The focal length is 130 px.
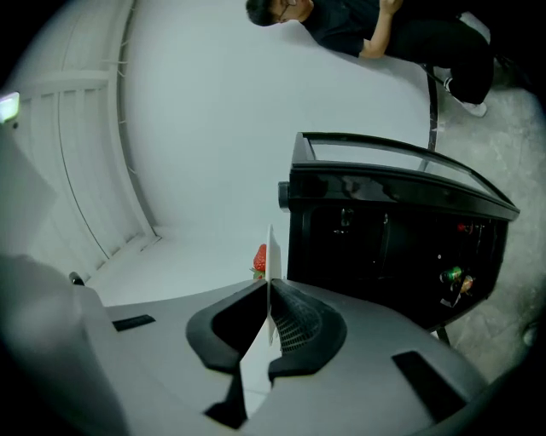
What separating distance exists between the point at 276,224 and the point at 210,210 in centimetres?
55.3

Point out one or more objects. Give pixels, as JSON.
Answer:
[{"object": "strawberry", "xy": [258, 258]}]

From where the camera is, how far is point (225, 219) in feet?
3.33

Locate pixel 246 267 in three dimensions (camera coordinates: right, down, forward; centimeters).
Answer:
(-20.5, 36.8, 92.1)

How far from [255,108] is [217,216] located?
2.682 feet

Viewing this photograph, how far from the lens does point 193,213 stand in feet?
3.41

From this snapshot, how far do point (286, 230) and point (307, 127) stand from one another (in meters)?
0.70

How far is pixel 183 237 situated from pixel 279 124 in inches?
51.37

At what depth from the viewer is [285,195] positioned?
0.16 meters

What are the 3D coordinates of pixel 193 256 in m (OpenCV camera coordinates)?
(-0.713, 0.338, 1.017)

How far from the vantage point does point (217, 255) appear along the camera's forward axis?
1.03 meters

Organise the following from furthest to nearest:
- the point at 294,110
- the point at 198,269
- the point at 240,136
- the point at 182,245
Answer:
the point at 182,245, the point at 198,269, the point at 240,136, the point at 294,110

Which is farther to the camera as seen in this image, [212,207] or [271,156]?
[212,207]

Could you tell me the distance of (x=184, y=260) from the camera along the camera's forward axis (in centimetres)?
98.3

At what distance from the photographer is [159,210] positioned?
109.8cm

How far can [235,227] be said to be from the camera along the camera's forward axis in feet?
3.42

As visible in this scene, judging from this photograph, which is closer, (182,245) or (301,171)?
(301,171)

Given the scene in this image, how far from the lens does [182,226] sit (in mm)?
1143
